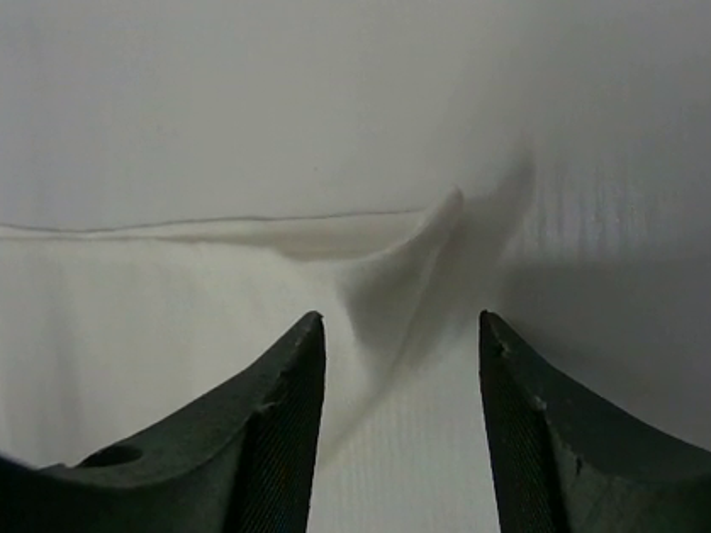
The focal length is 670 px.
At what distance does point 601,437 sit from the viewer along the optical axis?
80 millimetres

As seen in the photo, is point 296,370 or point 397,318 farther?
point 397,318

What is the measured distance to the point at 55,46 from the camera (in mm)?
285

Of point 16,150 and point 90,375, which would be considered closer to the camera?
point 90,375

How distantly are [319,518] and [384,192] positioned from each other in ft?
0.334

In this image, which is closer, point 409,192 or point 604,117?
point 604,117

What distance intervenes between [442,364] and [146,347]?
5.63 inches

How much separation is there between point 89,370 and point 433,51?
0.735 feet

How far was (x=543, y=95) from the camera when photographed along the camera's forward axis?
0.130 m

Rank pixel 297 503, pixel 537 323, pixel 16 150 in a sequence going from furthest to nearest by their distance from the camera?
pixel 16 150, pixel 537 323, pixel 297 503

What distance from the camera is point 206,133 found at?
21.6cm

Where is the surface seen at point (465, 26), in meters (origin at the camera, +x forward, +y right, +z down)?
(0.141, 0.024, -0.052)

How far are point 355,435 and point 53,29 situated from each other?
217 mm

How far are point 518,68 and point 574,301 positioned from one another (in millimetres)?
49

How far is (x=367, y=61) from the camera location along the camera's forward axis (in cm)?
16.3

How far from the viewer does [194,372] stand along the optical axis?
0.787 ft

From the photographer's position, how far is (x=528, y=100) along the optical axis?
13.3cm

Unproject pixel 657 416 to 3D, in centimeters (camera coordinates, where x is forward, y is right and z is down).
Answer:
(12.4, 5.8, 2.9)

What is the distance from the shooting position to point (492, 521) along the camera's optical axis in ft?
0.510

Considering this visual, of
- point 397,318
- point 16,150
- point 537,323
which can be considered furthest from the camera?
point 16,150

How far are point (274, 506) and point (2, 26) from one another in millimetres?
315

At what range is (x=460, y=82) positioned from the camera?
5.68 inches

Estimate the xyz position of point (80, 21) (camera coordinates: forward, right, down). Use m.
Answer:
(0.266, -0.108, -0.097)
